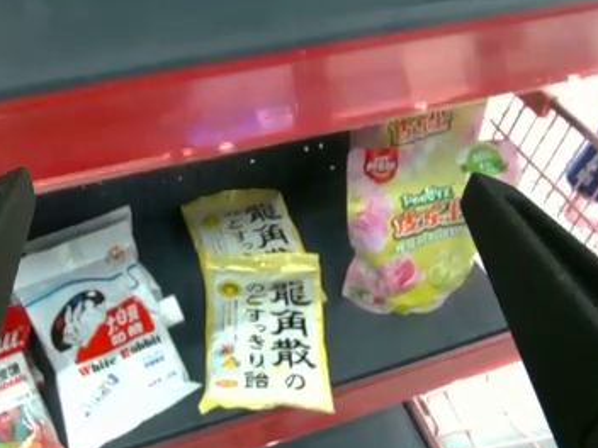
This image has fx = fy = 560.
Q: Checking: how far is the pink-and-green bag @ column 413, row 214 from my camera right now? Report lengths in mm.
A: ~584 millimetres
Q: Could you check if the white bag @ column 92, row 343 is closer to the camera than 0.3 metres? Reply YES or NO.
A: NO
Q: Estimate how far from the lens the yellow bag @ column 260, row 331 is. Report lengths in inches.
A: ~23.5 inches
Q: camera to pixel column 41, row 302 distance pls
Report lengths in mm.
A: ~556 millimetres
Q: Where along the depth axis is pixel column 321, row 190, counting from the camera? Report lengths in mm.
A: ~779 millimetres
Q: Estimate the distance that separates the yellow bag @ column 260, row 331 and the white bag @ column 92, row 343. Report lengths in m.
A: ~0.176 metres
